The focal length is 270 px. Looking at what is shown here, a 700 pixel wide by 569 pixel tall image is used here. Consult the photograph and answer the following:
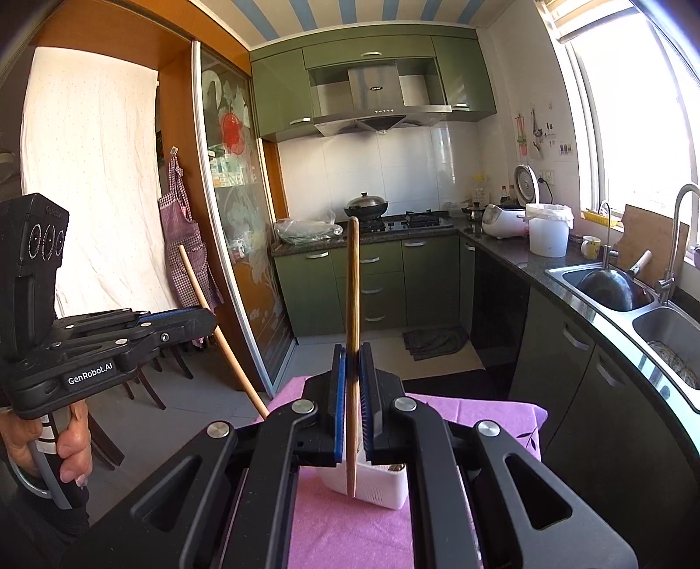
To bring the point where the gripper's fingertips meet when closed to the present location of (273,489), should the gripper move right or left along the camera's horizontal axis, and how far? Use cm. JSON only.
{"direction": "left", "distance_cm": 1.8}

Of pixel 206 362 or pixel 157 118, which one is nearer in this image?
pixel 157 118

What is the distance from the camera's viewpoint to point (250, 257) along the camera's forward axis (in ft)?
5.034

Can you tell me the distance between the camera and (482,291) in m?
1.374

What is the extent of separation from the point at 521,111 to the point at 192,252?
2183mm

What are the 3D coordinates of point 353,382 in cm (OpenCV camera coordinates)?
(0.3, 4.0, 11.1)

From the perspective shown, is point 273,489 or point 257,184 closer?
point 273,489

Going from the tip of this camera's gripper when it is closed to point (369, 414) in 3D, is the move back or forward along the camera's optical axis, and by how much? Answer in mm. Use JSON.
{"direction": "back", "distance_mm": 51}

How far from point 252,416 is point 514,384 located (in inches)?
57.18

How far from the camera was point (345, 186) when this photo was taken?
2.125 meters

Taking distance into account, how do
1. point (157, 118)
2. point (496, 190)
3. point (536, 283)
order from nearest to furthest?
point (536, 283), point (157, 118), point (496, 190)

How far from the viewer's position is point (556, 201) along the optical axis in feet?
3.879

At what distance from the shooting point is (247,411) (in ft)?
4.863

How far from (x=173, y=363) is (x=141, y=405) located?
1.886 ft

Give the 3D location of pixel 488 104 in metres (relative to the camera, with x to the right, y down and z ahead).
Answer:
(1.033, -1.346, 1.425)

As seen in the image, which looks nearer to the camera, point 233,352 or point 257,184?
point 233,352

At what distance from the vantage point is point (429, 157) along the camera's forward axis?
1989mm

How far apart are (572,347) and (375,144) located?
2.003 meters

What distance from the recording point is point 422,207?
2138 mm

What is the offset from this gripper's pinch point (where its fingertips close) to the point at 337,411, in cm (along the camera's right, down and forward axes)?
(-0.4, 0.3, -4.9)

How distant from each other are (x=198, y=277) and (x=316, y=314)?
3.142 feet

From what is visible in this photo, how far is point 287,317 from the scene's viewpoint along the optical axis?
206.1 cm

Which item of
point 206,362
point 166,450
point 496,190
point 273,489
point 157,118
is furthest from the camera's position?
point 206,362

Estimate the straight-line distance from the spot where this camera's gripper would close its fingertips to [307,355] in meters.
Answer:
1.933

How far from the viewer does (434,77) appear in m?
1.492

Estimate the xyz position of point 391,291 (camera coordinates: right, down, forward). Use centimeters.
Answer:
(30.6, 2.0, 187.3)

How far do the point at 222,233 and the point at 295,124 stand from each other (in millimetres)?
998
